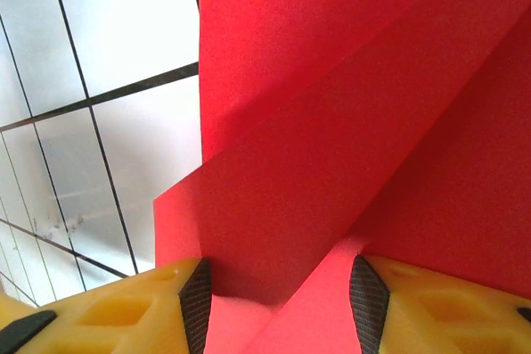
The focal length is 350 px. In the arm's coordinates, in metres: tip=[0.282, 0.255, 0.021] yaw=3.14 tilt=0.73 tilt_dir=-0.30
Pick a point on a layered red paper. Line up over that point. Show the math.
Layered red paper: at (379, 77)
Spot straight below the gripper: (283, 273)
Offset right in the picture ≈ 0.022 m
Offset up in the picture ≈ 0.052 m
Picture right, in the arm's axes = (cos(yaw), sin(yaw)) = (cos(3.14), sin(3.14)) = (-1.000, 0.002)
Picture up, in the arm's axes = (-sin(yaw), cos(yaw)) = (-0.002, -1.000)
Move = offset right · picture right + offset up · picture up = 0.022 · (-1.000, 0.002) + 0.052 · (-0.002, -1.000) = (-0.022, -0.052) m
Goal = tip + move = (0.282, 0.255) + (-0.022, -0.052) = (0.260, 0.203) m
Distance to move = √((-0.022)² + (-0.052)²) = 0.056 m
Already lined up (within 0.02 m)? 0.056 ≥ 0.02, so no
